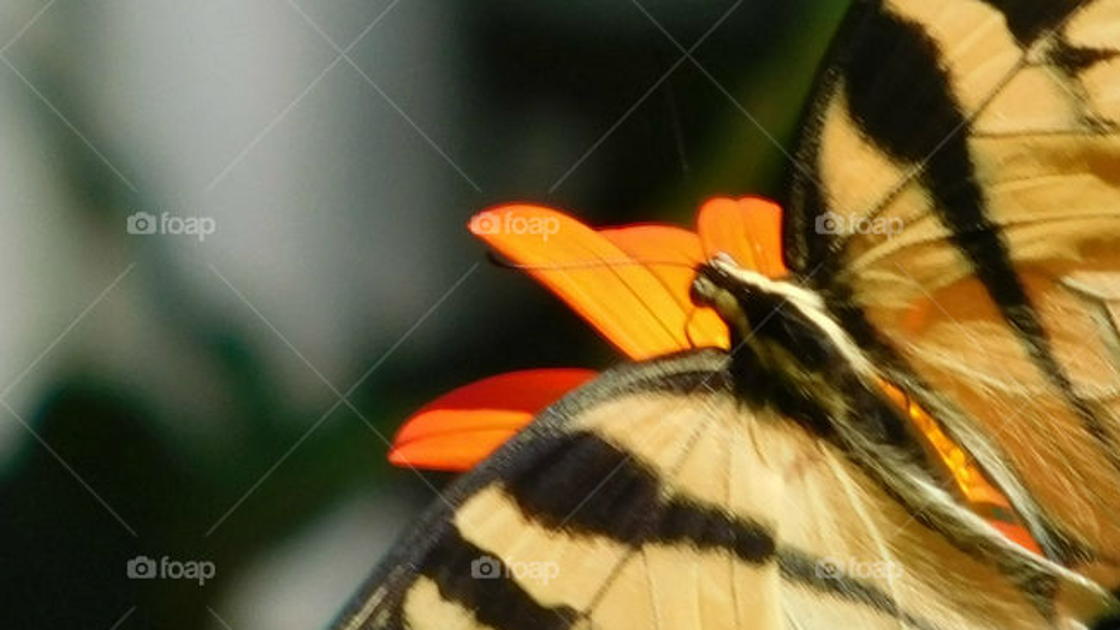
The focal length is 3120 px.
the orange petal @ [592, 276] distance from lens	16cm.
